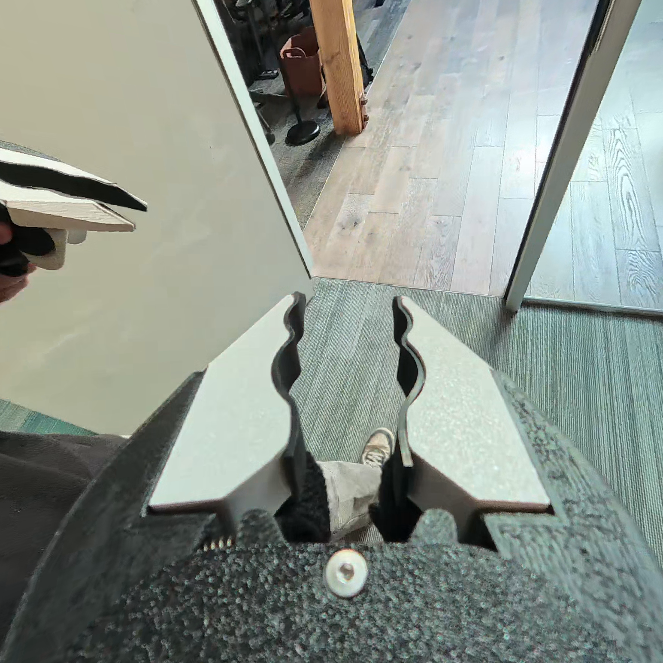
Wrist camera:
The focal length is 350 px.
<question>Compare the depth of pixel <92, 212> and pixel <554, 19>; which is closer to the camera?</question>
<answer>pixel <92, 212></answer>
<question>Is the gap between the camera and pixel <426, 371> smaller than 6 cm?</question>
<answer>Nope</answer>
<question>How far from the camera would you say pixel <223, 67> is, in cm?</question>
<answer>101.3</answer>
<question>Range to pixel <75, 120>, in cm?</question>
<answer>72.8</answer>
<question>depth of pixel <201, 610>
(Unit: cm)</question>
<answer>4.7</answer>
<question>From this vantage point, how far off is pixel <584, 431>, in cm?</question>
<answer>112.1</answer>
